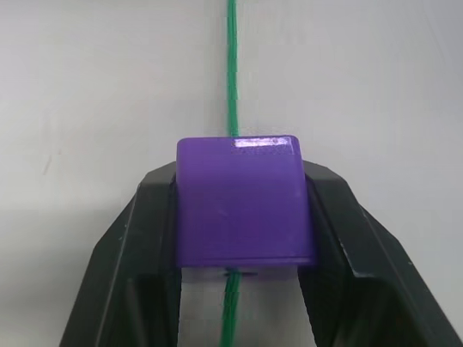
> Width of the purple block greater than 1.7 cm? Return a boolean.
True
> the depth at the purple block? Tell me briefly.
Roughly 7 cm from the viewpoint.
